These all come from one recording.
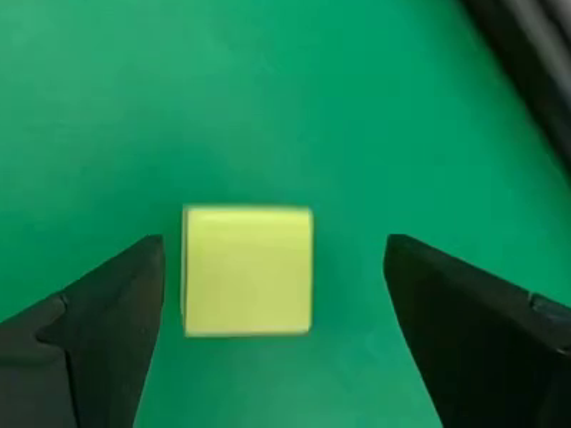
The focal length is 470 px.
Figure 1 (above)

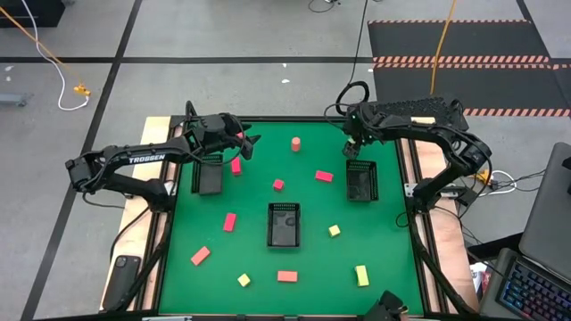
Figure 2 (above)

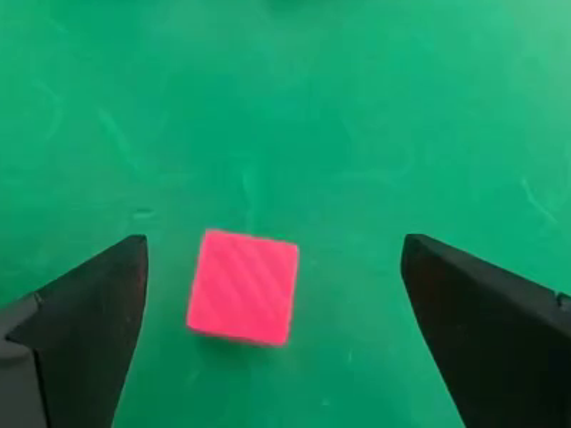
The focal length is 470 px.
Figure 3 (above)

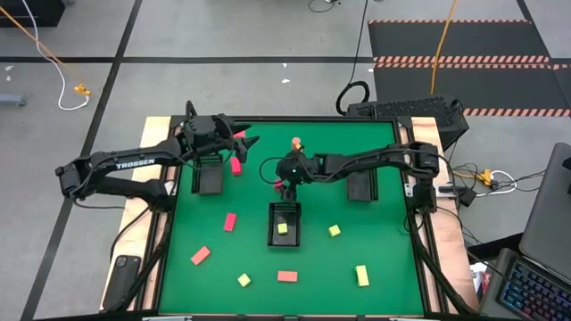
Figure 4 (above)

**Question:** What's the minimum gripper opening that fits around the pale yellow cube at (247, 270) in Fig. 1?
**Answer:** 1.2 inches.

